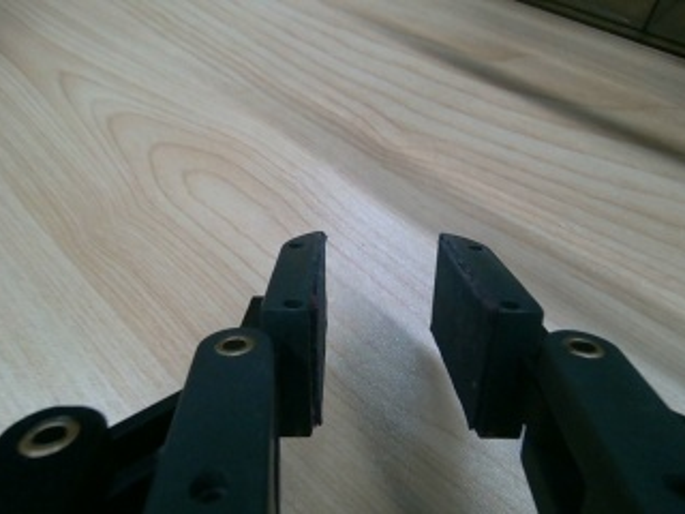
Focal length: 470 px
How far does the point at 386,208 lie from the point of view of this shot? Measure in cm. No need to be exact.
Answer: 14 cm.
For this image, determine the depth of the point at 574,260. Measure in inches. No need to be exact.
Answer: 5 in.
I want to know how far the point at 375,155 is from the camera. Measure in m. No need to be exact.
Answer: 0.16 m.
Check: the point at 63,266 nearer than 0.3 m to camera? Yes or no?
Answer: Yes.
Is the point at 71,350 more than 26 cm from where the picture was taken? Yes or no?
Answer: No.
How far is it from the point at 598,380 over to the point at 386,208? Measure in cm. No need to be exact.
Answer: 9 cm.
